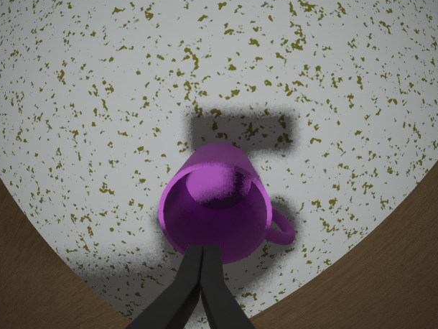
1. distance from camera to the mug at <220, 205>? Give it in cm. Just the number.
23.4
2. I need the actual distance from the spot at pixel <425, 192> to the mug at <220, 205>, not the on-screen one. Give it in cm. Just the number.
171.6
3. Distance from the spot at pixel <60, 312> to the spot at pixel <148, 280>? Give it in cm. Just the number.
215.5
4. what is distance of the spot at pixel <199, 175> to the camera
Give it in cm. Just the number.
22.9
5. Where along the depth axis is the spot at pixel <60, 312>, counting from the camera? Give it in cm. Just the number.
150.3
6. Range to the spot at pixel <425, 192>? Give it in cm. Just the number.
120.1
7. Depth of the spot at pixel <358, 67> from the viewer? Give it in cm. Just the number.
20.6
